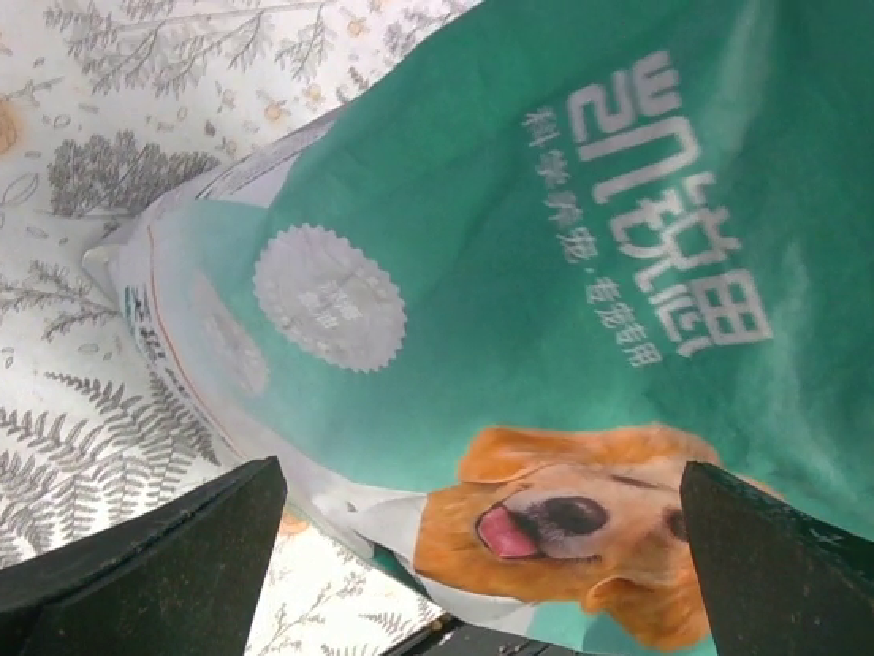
Query: How much approach distance remains between the fingertips and the bag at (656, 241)? (in meters)
Result: 0.018 metres
Query: Is the target, the bag, left or right of where the fingers are?
[A] left
[B] right
Result: B
